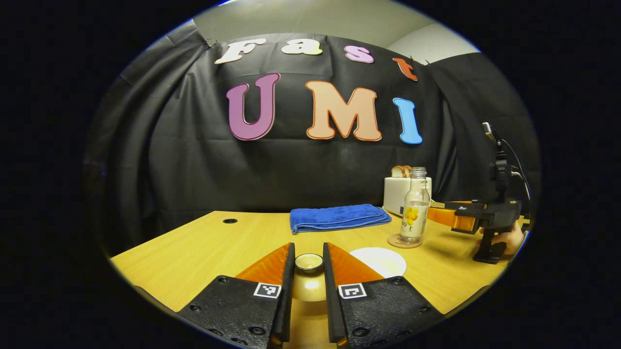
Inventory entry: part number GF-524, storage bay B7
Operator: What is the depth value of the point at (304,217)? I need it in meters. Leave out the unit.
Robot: 0.511
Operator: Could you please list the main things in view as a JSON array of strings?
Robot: ["gripper fingers", "small jar-like container", "clear glass bottle", "white round disc", "blue towel", "white toaster with bread", "second gripper device", "wooden table", "black curtain", "colorful letters"]
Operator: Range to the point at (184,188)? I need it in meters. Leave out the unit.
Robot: 0.517
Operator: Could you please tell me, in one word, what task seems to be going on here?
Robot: Grasping
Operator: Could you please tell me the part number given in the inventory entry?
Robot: GF-524
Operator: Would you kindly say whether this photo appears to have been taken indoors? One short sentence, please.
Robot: Yes, it appears to have been taken indoors.
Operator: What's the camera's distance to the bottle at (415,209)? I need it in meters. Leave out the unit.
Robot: 0.269
